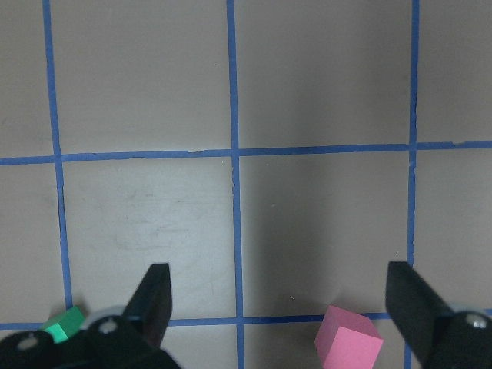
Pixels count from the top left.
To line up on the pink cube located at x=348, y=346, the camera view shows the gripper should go down.
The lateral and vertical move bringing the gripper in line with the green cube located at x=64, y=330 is 25.4 centimetres to the left and 20.3 centimetres down.
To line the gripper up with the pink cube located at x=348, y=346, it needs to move 10.2 centimetres to the right.
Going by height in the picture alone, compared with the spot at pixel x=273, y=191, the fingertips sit lower.
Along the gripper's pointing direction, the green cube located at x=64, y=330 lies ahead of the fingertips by 25.1 centimetres.
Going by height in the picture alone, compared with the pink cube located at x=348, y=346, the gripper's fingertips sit higher.
